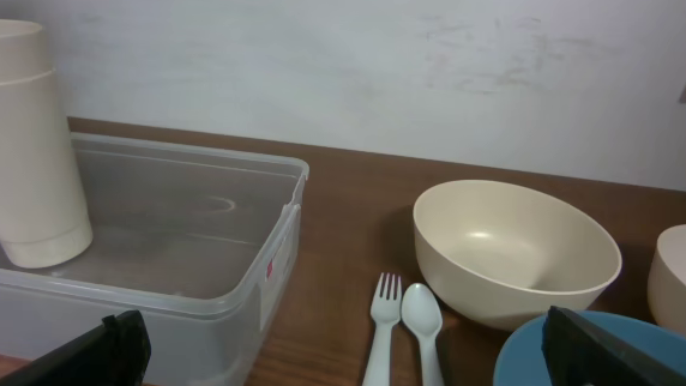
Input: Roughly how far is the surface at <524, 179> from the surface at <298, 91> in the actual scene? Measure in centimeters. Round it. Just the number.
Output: 37
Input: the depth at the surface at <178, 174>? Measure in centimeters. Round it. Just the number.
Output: 37
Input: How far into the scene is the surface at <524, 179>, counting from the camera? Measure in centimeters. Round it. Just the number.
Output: 58
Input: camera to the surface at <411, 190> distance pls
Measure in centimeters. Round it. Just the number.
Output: 53
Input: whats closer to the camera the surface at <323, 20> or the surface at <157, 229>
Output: surface at <157, 229>
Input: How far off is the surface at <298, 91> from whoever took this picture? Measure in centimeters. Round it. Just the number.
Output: 61
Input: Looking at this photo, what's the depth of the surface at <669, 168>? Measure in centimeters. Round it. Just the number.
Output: 56
